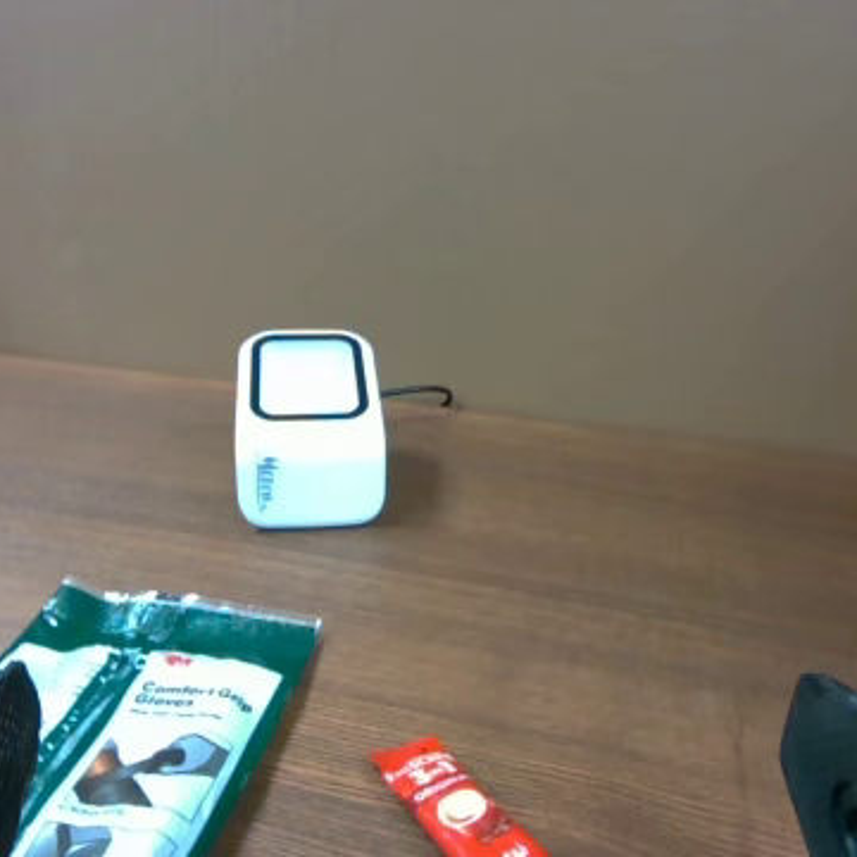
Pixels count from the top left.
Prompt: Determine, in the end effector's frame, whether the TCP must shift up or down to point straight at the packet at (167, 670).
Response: down

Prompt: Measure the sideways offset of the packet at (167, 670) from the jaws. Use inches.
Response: 4.2 inches left

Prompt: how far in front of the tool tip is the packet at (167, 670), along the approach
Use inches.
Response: approximately 7.4 inches

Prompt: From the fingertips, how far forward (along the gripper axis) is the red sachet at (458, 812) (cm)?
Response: approximately 12.7 centimeters

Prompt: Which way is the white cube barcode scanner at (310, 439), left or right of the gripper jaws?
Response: left

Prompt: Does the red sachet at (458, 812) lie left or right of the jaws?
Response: right

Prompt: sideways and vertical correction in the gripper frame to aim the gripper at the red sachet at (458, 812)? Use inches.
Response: 0.6 inches right / 6.9 inches down

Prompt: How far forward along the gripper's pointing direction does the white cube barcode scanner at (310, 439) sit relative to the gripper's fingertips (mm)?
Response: approximately 334 millimeters

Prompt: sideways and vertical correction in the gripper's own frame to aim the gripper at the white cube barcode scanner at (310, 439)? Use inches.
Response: 2.4 inches left / 4.8 inches down

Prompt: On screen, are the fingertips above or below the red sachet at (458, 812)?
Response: above

